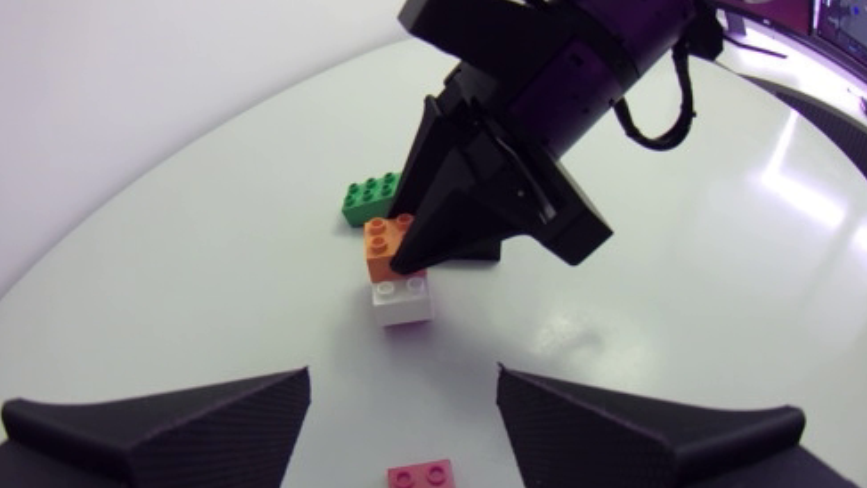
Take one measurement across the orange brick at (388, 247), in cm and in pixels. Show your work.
True size ≈ 3.5 cm
Edges: (387, 219), (391, 279)
Size in pixels = √((391 - 387)² + (279 - 219)²) = 60 px
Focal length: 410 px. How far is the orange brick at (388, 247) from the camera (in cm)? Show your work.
Distance = focal length × true size / size in pixels = 410 × 3.5 / 60 = 23.9 cm
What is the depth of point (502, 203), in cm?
15.0
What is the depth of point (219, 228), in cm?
35.2
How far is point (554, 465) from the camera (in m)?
0.085
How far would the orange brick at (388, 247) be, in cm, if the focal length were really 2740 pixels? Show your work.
Distance = focal length × true size / size in pixels = 2740 × 3.5 / 60 = 159.8 cm
